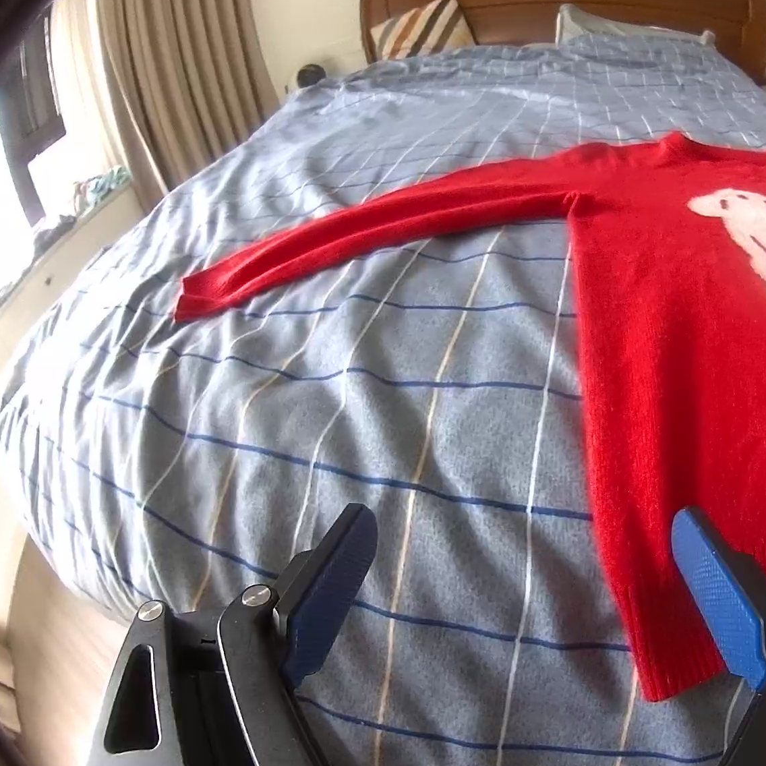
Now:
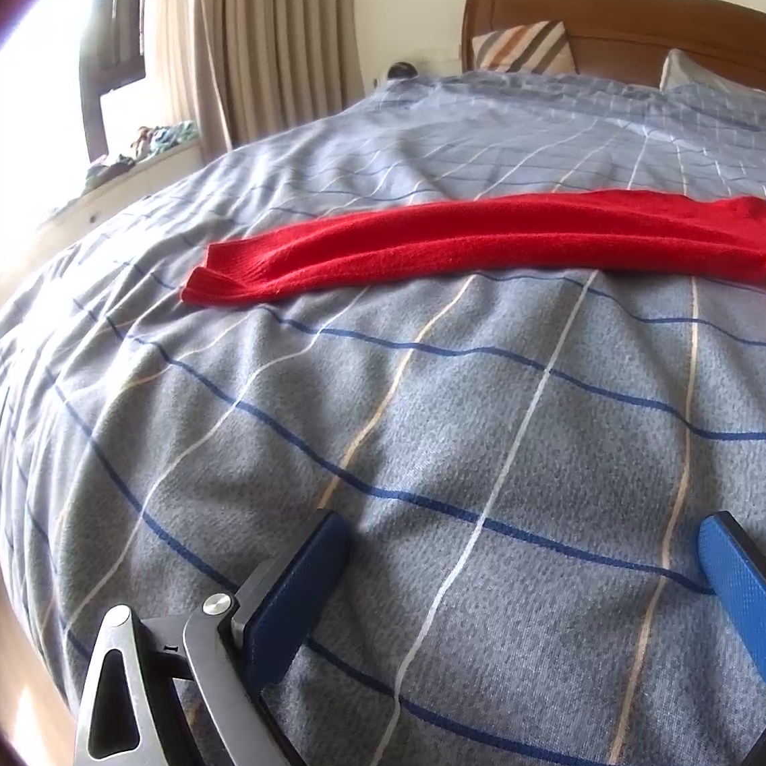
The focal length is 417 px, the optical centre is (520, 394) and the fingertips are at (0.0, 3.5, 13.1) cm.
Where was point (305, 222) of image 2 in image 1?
[247, 247]
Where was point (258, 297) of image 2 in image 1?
[227, 305]
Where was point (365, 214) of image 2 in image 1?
[286, 233]
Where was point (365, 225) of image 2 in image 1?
[284, 243]
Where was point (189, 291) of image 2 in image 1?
[179, 313]
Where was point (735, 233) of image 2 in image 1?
[553, 181]
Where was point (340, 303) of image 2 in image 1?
[278, 295]
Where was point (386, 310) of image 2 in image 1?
[304, 293]
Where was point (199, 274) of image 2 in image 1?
[183, 300]
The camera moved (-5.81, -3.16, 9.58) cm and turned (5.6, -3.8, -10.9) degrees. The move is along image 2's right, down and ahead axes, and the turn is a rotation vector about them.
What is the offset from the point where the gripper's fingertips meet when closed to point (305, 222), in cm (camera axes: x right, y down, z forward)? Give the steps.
Match in image 1: (247, 247)
Lens distortion: too large to triangulate
Depth: about 21.1 cm
Right of the camera: about -12.9 cm
Down from the camera: about -10.3 cm
Offset = (right, down, depth) - fingertips = (-12.9, -10.3, 21.1) - (0.0, 3.5, 13.1) = (-12.9, -13.8, 8.0) cm
Would closing now pinch that exact spot? no
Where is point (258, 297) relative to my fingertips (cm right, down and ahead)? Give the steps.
Match in image 1: (227, 305)
Lens distortion: too large to triangulate
Depth: about 16.6 cm
Right of the camera: about -12.5 cm
Down from the camera: about -4.6 cm
Offset = (right, down, depth) - fingertips = (-12.5, -4.6, 16.6) - (0.0, 3.5, 13.1) = (-12.5, -8.1, 3.5) cm
Would closing now pinch that exact spot? no
